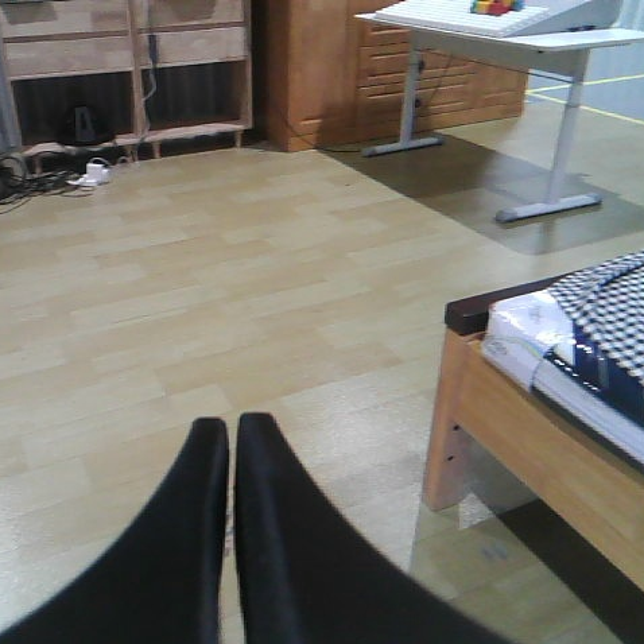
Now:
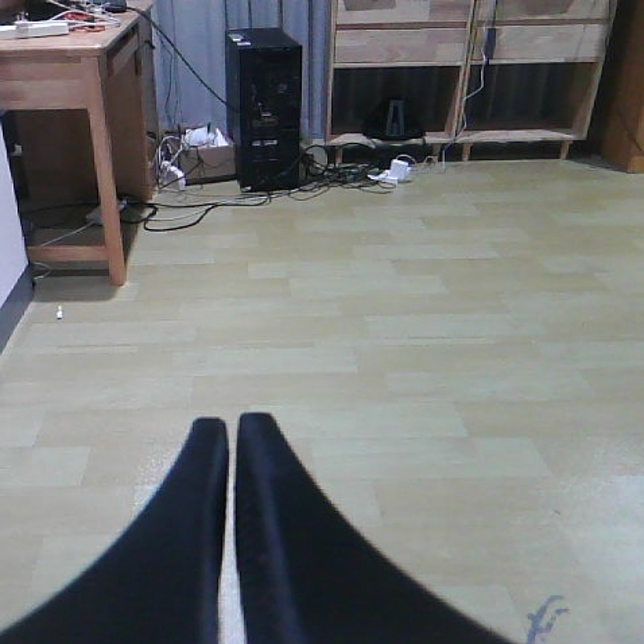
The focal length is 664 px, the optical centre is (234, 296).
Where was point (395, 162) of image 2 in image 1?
[90, 166]
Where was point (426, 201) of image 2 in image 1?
[124, 198]
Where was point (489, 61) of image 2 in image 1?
[156, 65]
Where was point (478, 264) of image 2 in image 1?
[171, 247]
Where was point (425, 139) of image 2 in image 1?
[116, 141]
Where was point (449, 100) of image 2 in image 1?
[129, 103]
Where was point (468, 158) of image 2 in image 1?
[159, 155]
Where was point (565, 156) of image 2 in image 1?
[239, 145]
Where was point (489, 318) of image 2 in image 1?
[181, 292]
